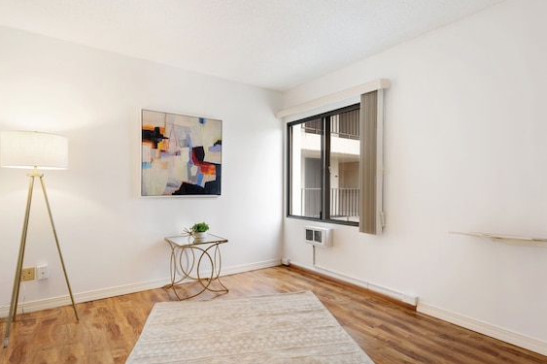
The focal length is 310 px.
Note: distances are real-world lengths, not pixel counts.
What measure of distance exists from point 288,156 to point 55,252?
3.08 meters

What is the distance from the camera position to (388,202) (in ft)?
10.7

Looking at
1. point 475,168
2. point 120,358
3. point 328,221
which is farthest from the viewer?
point 328,221

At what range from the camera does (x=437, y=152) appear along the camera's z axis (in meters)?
2.87

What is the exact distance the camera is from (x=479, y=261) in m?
2.56

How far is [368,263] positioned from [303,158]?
6.00 ft

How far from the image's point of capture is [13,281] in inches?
111

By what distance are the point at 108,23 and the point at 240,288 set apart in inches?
116

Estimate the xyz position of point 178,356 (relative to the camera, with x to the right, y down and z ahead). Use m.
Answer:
(-0.65, 1.20, 2.10)

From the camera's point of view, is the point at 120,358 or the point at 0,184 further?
the point at 0,184

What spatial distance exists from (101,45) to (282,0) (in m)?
1.98

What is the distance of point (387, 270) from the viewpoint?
10.7 feet

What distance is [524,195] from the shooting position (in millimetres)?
2329

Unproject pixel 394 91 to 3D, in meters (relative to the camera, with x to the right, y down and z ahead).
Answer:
(1.25, -0.93, 3.22)

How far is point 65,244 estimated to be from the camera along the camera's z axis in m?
3.08

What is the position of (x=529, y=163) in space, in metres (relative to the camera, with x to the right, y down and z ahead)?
(1.90, -0.14, 2.31)

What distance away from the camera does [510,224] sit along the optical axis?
94.4 inches

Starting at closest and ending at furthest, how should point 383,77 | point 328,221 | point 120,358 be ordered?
1. point 120,358
2. point 383,77
3. point 328,221

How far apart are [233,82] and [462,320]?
3.71 metres

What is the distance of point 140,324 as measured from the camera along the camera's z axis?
2.64 meters

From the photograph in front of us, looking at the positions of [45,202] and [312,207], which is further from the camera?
[312,207]

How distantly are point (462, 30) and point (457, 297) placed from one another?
231 cm

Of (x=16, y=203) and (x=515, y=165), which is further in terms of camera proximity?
(x=16, y=203)
